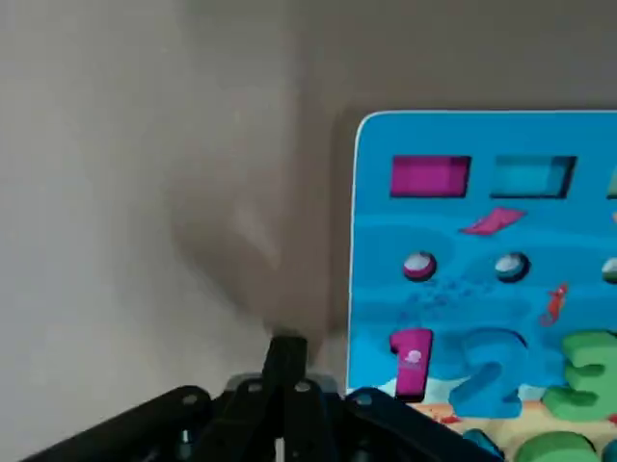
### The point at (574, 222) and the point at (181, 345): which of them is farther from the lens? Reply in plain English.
It's the point at (181, 345).

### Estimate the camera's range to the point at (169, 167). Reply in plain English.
Its depth is about 12.7 cm.

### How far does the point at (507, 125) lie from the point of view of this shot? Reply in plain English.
Looks like 11.5 cm.

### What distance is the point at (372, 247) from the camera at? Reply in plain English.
Maybe 13.3 cm.

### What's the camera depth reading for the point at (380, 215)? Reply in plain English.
About 12.8 cm from the camera.

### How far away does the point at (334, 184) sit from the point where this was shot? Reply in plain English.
It's about 12.7 cm away.

